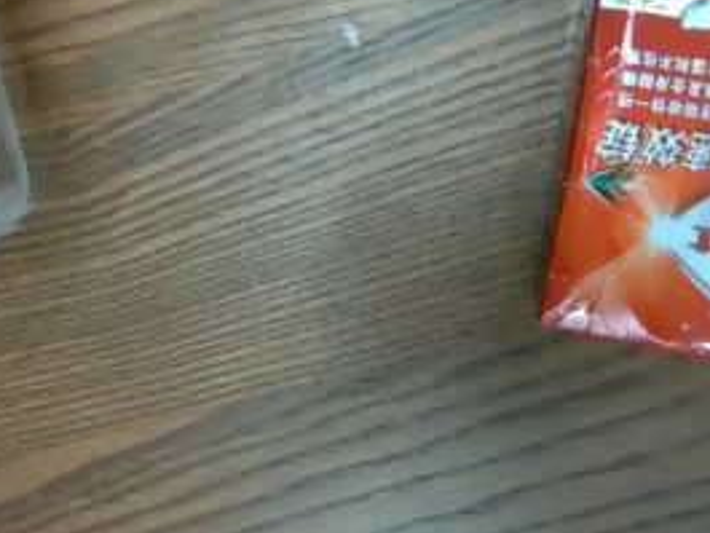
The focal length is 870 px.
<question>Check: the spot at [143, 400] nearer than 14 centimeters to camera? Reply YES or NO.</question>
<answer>NO.</answer>
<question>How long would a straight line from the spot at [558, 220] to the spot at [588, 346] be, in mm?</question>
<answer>47 millimeters.</answer>
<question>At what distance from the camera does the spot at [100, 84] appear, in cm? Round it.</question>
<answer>24 centimeters.</answer>
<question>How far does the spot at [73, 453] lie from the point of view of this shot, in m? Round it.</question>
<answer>0.27 meters.</answer>
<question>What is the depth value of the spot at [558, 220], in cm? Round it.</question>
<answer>21 centimeters.</answer>
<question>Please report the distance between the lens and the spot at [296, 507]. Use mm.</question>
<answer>259 millimeters.</answer>
